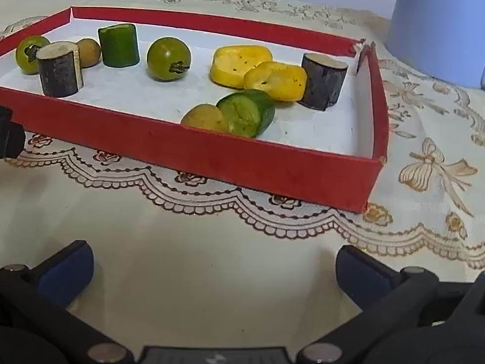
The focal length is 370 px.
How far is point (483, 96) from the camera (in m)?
0.34
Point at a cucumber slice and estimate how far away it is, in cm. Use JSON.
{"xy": [249, 111], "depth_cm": 20.8}
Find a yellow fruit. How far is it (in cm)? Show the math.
Location: (207, 117)
Opposite edges: (186, 113), (224, 119)
Apparent size = √((224 − 186)² + (119 − 113)²) = 38 px
True size ≈ 2.1 cm
Depth = focal length × true size / apparent size = 370 × 2.1 / 38 = 20.4 cm
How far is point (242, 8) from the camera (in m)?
0.50
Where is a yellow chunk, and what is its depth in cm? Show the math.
Location: (284, 82)
Opposite edges: (245, 76), (305, 86)
Apparent size = √((305 − 245)² + (86 − 76)²) = 61 px
True size ≈ 4.2 cm
Depth = focal length × true size / apparent size = 370 × 4.2 / 61 = 25.5 cm
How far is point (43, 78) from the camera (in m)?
0.25
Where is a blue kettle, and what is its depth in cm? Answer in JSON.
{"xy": [448, 26], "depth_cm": 33.0}
